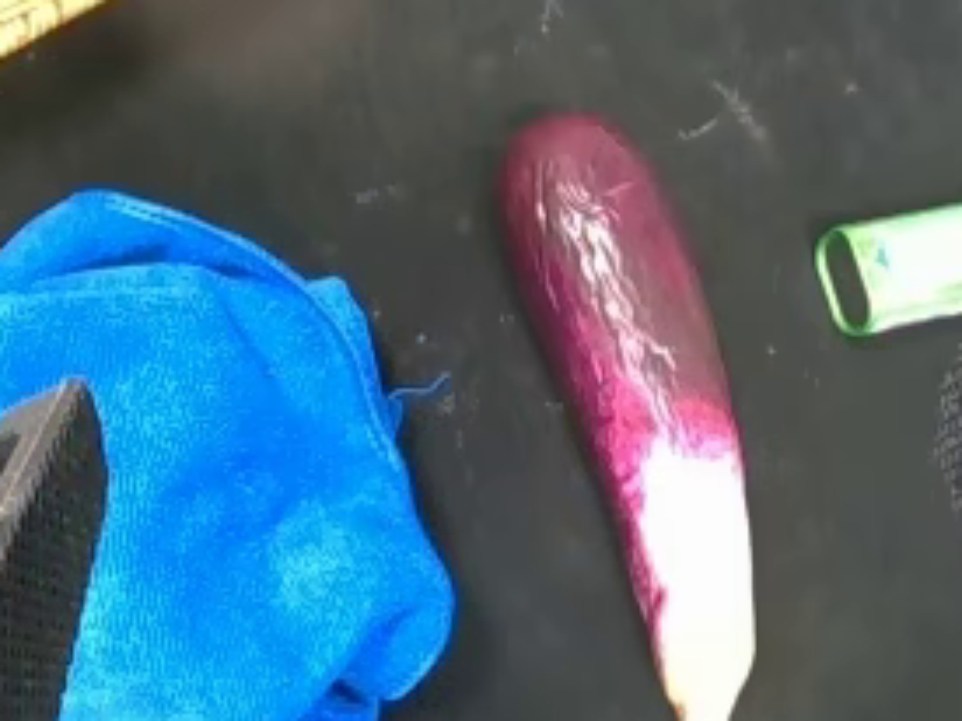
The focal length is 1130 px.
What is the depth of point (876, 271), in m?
0.319
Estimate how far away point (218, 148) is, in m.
0.305
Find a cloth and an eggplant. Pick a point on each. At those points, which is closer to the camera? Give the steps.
Cloth: pixel (232, 512), depth ~ 24.5 cm
Eggplant: pixel (634, 393), depth ~ 27.5 cm
Depths: 24.5 < 27.5
Answer: cloth
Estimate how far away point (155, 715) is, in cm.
22.6
